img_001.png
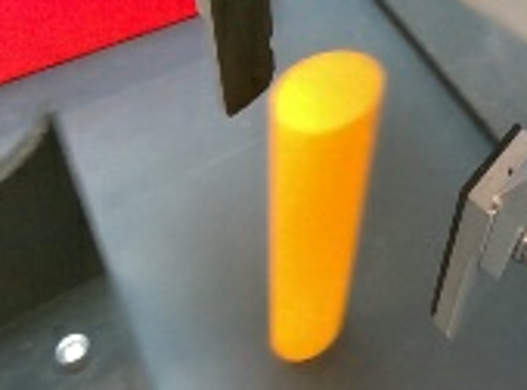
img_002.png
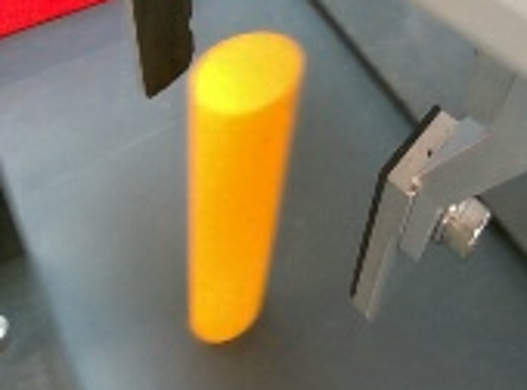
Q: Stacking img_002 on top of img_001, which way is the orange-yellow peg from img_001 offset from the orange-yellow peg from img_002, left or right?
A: Right.
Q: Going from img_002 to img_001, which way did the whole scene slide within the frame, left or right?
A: Right.
